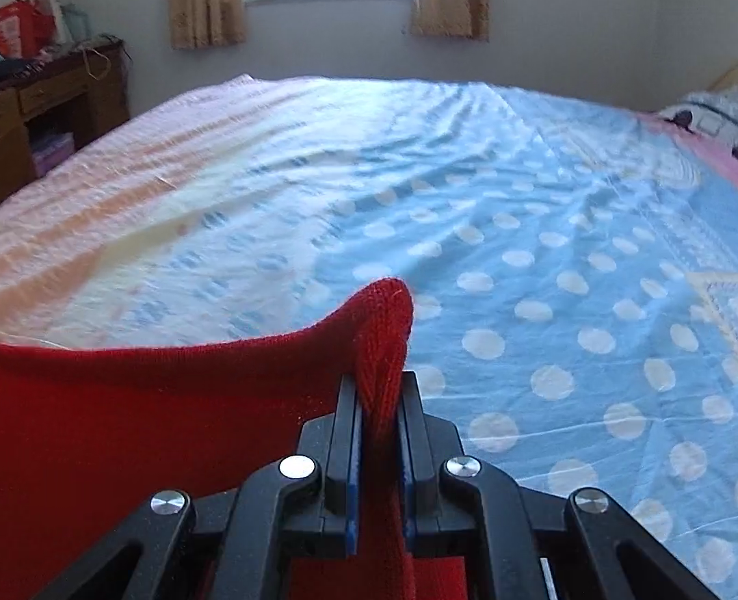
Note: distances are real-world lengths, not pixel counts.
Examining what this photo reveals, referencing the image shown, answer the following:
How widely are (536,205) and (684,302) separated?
7.78 inches

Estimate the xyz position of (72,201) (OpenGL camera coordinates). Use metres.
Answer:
(-0.380, 0.119, -0.429)

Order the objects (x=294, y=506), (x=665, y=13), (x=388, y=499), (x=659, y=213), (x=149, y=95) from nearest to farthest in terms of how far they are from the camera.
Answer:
(x=294, y=506)
(x=388, y=499)
(x=659, y=213)
(x=665, y=13)
(x=149, y=95)

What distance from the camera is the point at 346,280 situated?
1.048ft

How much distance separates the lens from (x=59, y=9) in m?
1.26

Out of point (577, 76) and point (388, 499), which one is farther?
point (577, 76)

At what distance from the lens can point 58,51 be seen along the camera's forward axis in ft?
4.12

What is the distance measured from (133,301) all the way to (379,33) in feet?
5.66

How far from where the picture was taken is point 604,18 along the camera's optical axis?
1311 mm

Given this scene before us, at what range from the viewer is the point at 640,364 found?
9.65 inches

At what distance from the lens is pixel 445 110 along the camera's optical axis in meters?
0.77

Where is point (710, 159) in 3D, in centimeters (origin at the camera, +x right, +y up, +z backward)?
(73.0, 28.6, -63.8)

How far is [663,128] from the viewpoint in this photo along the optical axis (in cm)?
82.7

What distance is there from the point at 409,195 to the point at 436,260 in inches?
5.08

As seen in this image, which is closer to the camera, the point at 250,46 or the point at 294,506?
the point at 294,506

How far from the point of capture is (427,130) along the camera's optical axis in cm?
64.2

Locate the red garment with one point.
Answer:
[61,419]

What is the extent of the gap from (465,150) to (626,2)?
1607mm
